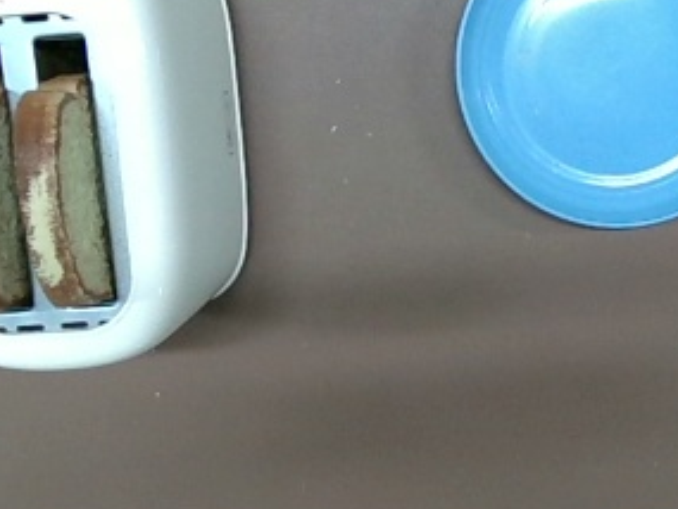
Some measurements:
**If the robot turned its wrist camera as little as possible so that the toaster just slipped out of view, would it turn right or left?
[A] left [B] right**
B

**If the gripper is at the image centre, which way, left or right, must it move in the image to get away from the toaster?
[A] right [B] left**
A

